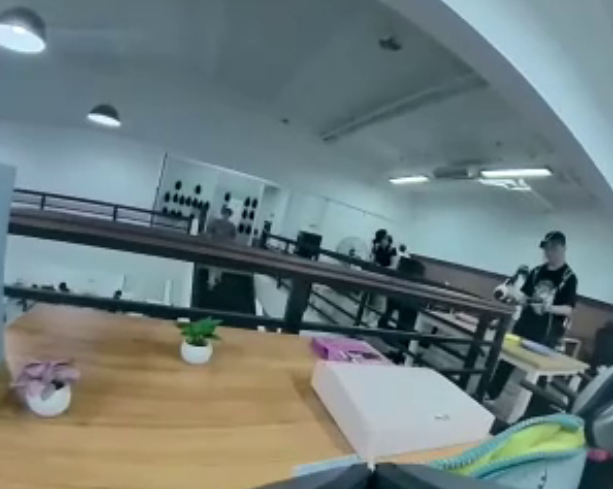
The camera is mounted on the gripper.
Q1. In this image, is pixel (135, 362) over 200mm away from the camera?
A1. yes

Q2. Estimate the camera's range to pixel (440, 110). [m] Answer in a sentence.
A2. The estimated depth of pixel (440, 110) from the camera is 4.013m.

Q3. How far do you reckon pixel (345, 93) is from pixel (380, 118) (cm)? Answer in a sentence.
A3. The segment joining pixel (345, 93) and pixel (380, 118) has a length of 65.3cm.

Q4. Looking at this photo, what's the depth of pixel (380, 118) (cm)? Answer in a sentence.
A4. The camera is separated from pixel (380, 118) by 470.2cm.

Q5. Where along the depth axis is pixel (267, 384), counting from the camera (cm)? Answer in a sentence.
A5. The distance between the lens and pixel (267, 384) is 58.9cm.

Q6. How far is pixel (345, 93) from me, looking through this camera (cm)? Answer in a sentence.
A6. In camera coordinates, pixel (345, 93) has a depth of 450.4cm.

